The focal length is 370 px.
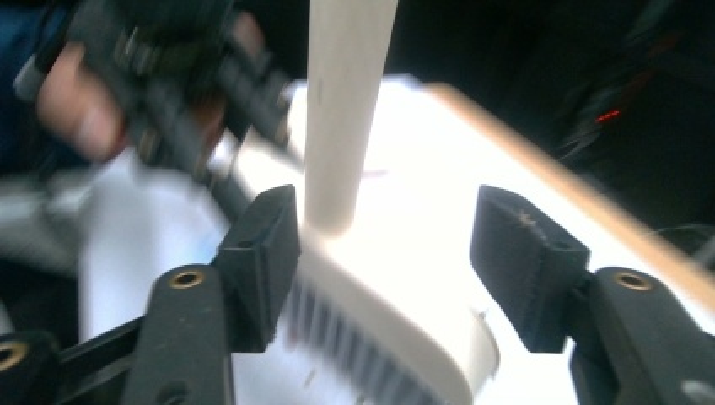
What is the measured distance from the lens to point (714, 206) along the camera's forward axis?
1338 millimetres

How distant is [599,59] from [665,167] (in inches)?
20.47

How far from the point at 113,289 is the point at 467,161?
1.318 feet

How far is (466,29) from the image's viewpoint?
4.775 ft

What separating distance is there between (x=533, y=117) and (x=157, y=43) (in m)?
1.80

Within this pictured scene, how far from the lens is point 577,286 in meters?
0.07

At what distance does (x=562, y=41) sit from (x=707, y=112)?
58.0cm

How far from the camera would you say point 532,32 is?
1463mm

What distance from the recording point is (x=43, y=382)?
0.05 meters

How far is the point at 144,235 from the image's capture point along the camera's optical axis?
0.30 meters

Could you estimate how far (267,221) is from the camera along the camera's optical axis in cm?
8.0

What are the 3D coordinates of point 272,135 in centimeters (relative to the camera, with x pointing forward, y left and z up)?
(18.0, 4.2, 3.3)

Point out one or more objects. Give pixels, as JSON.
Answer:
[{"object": "handle", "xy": [346, 102]}]

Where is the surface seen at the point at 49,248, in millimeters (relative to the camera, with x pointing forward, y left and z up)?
(322, 272, -41)

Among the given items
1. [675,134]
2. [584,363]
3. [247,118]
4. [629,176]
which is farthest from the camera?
[629,176]

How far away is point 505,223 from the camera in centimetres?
8.8

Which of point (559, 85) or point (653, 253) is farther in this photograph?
point (559, 85)

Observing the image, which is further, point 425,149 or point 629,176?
point 629,176
